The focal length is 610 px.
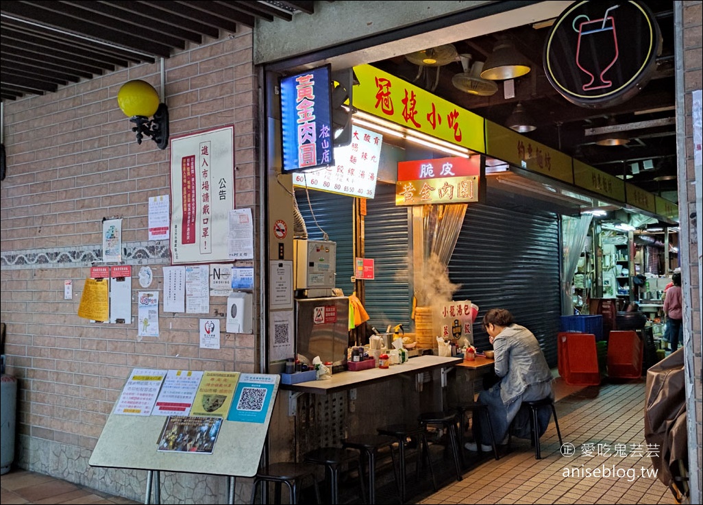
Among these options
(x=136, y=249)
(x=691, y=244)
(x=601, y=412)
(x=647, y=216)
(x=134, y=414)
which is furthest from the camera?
(x=647, y=216)

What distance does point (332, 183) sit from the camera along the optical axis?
626 centimetres

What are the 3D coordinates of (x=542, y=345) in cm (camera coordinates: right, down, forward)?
(359, 174, 1143)

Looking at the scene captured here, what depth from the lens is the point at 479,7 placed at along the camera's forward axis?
363cm

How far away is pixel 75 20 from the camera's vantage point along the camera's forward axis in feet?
14.4

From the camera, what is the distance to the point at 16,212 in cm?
630

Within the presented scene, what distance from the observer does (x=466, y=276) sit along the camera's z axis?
8.82 metres

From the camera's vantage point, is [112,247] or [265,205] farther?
[112,247]

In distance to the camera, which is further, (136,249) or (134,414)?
(136,249)

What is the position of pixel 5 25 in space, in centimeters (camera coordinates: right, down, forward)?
(-246, -162, 433)

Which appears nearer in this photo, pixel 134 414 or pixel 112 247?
pixel 134 414

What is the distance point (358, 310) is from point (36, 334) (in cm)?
337

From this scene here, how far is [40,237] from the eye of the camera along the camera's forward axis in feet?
19.9

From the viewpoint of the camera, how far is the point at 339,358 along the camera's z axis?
530cm

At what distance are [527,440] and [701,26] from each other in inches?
188

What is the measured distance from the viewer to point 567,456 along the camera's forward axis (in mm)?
5941

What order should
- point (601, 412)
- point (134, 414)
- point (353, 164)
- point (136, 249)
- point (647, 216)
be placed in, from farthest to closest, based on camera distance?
1. point (647, 216)
2. point (601, 412)
3. point (353, 164)
4. point (136, 249)
5. point (134, 414)

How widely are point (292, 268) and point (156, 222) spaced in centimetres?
127

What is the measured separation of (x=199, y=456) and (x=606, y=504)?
121 inches

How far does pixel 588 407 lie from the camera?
26.8ft

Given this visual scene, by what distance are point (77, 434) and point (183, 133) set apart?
292 cm

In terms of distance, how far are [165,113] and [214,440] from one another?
2.67m

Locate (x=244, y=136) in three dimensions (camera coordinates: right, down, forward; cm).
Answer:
(-81, -88, 457)
